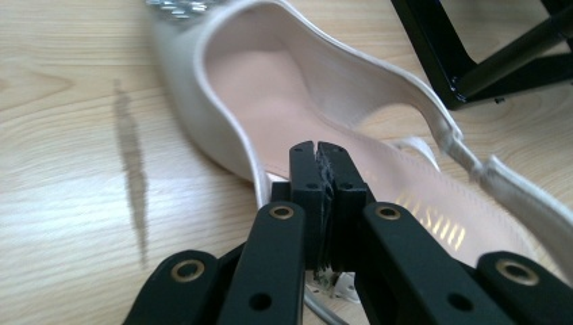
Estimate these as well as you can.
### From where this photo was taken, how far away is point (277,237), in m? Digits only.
0.07

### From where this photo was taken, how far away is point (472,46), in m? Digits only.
0.26

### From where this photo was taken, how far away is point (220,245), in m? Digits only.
0.14

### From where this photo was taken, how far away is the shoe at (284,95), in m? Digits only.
0.17

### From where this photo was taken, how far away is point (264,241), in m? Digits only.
0.06

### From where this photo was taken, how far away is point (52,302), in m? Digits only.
0.11

